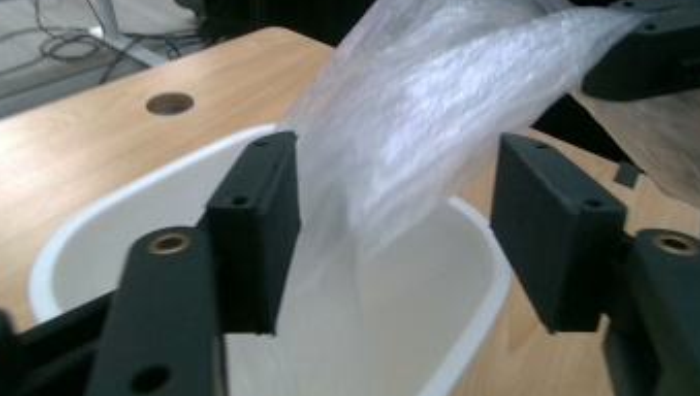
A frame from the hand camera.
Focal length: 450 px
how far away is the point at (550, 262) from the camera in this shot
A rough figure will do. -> 8 cm
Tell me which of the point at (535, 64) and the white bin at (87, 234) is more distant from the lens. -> The white bin at (87, 234)
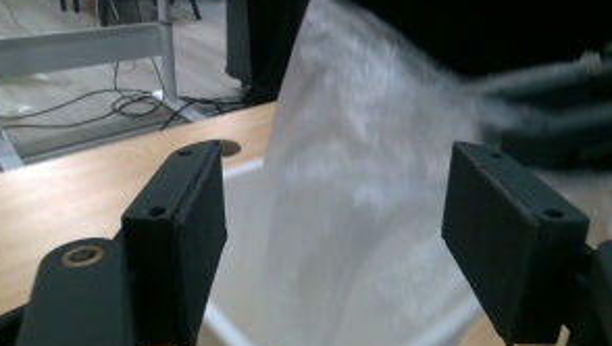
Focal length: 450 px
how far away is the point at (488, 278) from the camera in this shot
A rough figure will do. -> 9 cm
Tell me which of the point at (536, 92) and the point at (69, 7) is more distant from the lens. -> The point at (69, 7)
